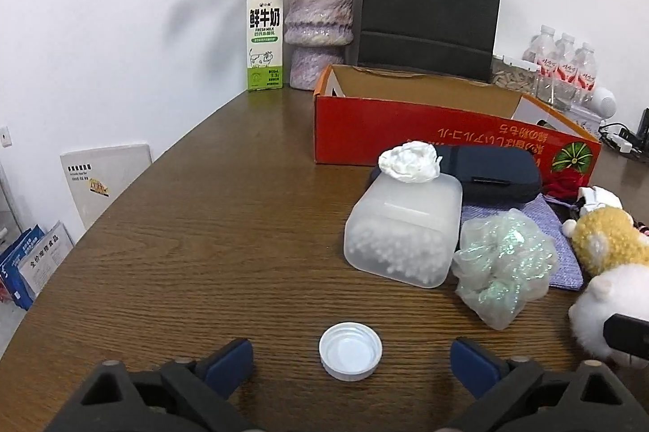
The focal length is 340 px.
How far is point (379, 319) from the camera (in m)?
0.186
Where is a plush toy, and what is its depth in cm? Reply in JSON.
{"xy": [634, 268], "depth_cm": 15.6}
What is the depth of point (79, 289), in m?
0.180
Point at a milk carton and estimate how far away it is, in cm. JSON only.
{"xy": [264, 4], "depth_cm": 49.2}
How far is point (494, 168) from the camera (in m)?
0.241
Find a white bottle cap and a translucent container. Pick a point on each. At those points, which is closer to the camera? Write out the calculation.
White bottle cap: at (351, 349), depth ~ 15.9 cm
Translucent container: at (403, 228), depth ~ 18.5 cm
Compare the depths: 15.9 < 18.5
Closer to the camera: white bottle cap
